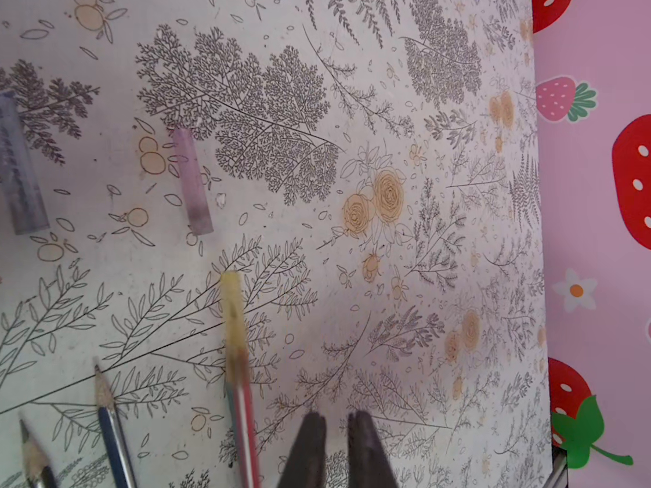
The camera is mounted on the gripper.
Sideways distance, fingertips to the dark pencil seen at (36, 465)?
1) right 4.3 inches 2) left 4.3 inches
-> 2
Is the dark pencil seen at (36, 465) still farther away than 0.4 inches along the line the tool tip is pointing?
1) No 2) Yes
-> 2
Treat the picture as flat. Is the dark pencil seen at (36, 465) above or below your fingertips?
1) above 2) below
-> 2
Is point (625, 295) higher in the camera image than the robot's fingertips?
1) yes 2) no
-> 1
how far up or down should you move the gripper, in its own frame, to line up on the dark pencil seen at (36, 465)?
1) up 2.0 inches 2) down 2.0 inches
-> 2
